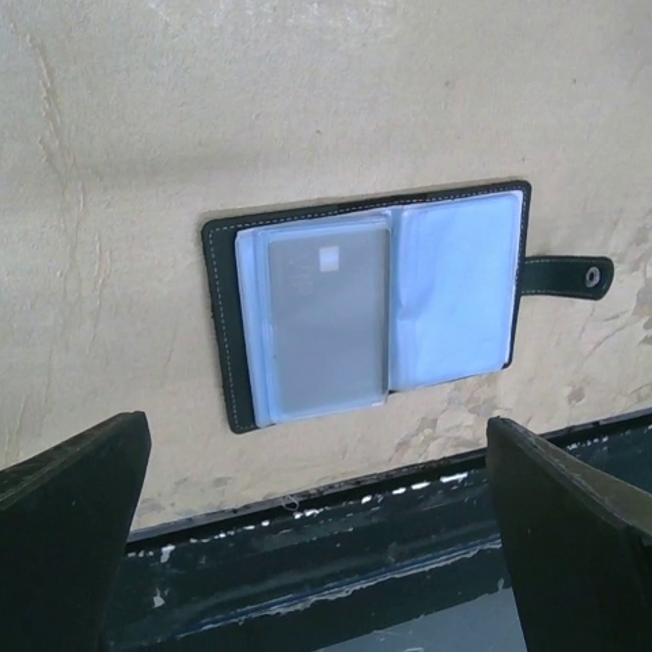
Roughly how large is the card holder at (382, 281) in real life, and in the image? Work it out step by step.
Actual span ≈ 18.9 cm
Opposite edges: (215, 328), (611, 270)
Apparent span = sqrt((611 - 215)^2 + (328 - 270)^2) = 400 px
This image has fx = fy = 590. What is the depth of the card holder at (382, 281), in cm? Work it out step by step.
Depth = focal length * actual span / apparent span = 590 * 18.9 / 400 = 27.9 cm
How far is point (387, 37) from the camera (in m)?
0.233
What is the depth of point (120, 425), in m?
0.130
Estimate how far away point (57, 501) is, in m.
0.099
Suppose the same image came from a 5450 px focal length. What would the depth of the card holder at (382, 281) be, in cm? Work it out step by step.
Depth = focal length * actual span / apparent span = 5450 * 18.9 / 400 = 257.5 cm
